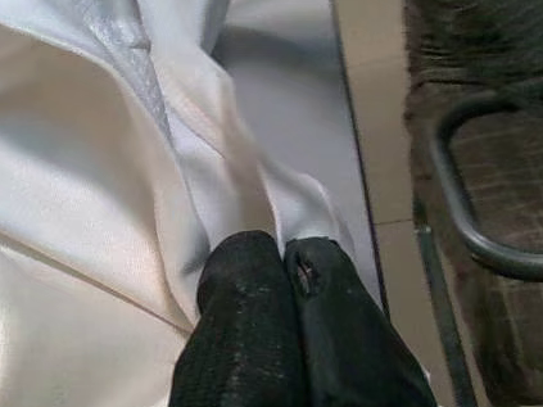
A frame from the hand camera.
Question: Pixel (x=226, y=321): less than 32 millimeters from camera?
[A] Yes
[B] No
Answer: [B] No

Question: What distance is there between pixel (x=494, y=172) and pixel (x=113, y=394)?
[A] 740 millimeters
[B] 520 millimeters
[C] 1054 millimeters
Answer: [B] 520 millimeters

Question: Depth reading at pixel (x=366, y=344)?
[A] 64 millimeters
[B] 94 millimeters
Answer: [A] 64 millimeters

Question: What's the range from the camera to pixel (x=494, y=172)?
[A] 537 millimeters
[B] 283 millimeters
Answer: [A] 537 millimeters

Question: Give the depth of pixel (x=127, y=256) relative to the camera.
[A] 100 millimeters
[B] 28 millimeters
[C] 53 millimeters
Answer: [A] 100 millimeters

Question: Work out how far pixel (x=292, y=224) is from pixel (x=366, y=344).
[A] 20 millimeters
[B] 38 millimeters
Answer: [B] 38 millimeters

